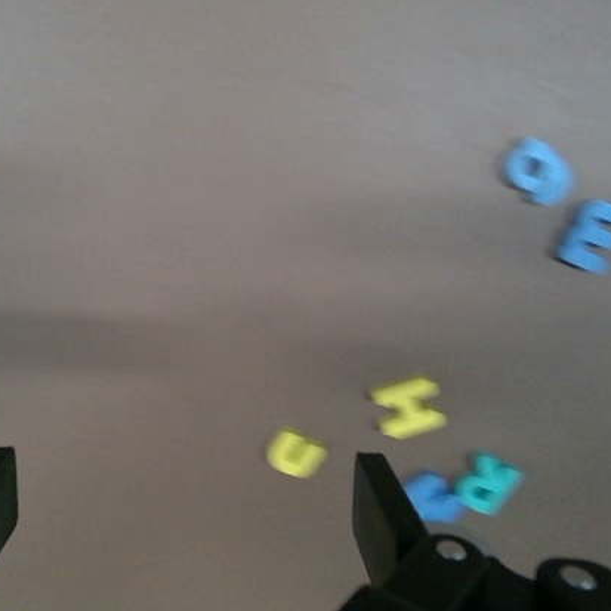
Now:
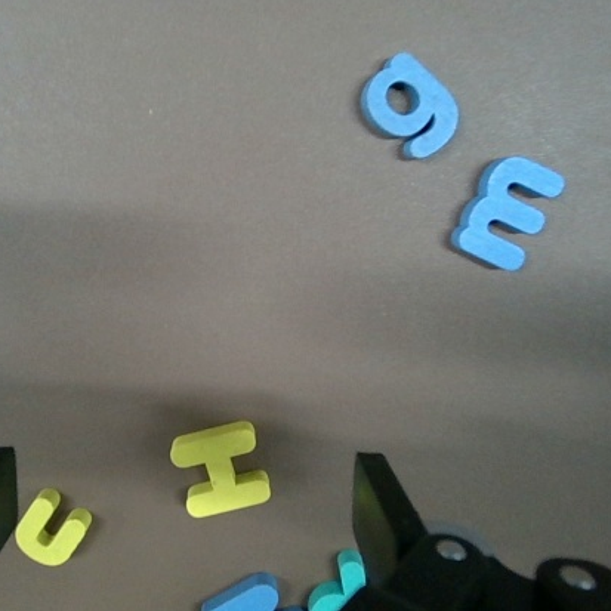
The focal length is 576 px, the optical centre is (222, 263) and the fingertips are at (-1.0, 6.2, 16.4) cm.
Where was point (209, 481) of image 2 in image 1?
[397, 412]
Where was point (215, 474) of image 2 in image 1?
[402, 408]
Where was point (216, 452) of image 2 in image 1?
[402, 395]
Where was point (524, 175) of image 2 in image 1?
[609, 214]
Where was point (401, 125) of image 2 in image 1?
[531, 184]
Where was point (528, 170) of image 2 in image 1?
out of view
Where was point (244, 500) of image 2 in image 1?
[427, 426]
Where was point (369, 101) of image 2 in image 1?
[512, 170]
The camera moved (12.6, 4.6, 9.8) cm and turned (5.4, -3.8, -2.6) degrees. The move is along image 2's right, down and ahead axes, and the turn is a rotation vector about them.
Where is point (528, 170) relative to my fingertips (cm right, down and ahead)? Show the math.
Match in image 1: out of view, so can't triangulate
Estimated depth ≈ 18.9 cm
Right of the camera ≈ 10.2 cm
Down from the camera ≈ -3.1 cm
Offset = (right, down, depth) - fingertips = (10.2, -3.1, 18.9) - (-1.0, 6.2, 16.4) = (11.2, -9.3, 2.5) cm
Between the fingers? no
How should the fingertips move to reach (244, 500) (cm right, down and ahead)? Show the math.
Match in image 1: (427, 426)
Lens distortion: small
Without the rotation = (427, 426) rotated by (-5.4, 3.8, 2.6) degrees = (469, 502)
Disparity in x = 469 - 244 = 225 px
Pixels from centre = 469 - 222 = 247 px
Depth = (focal length × move right - pixels from centre × move ahead) / disparity = (576 × 12.6 - 247 × 9.8) / 225 = (7257.6 - 2420.6) / 225 = 4837 / 225 = 21.5 cm
Right of the camera = (x - centre x) × depth / focal length = (244 - 222) × 21.5 / 576 = 0.8 cm
Down from the camera = (y - centre y) × depth / focal length = (500 - 263) × 21.5 / 576 = 8.8 cm
Offset = (right, down, depth) - fingertips = (0.8, 8.8, 21.5) - (-1.0, 6.2, 16.4) = (1.8, 2.6, 5.1) cm
Between the fingers? no
